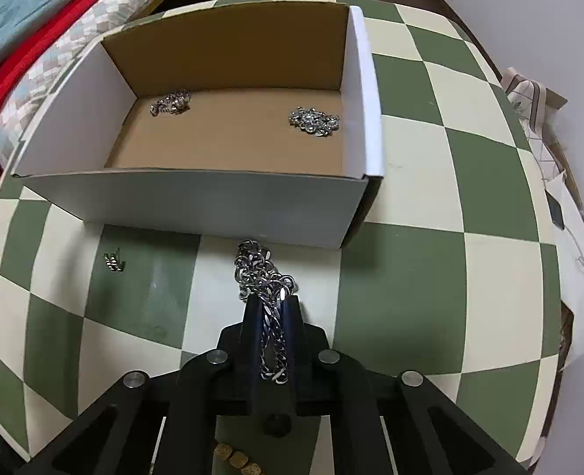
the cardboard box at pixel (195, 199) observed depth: 0.095 m
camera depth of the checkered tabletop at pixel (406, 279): 0.129 m
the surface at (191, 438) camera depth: 0.046 m
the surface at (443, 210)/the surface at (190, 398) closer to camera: The surface at (190, 398)
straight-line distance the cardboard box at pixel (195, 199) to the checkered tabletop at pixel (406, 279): 0.106 m
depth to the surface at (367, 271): 0.132 m
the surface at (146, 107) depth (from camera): 0.174 m
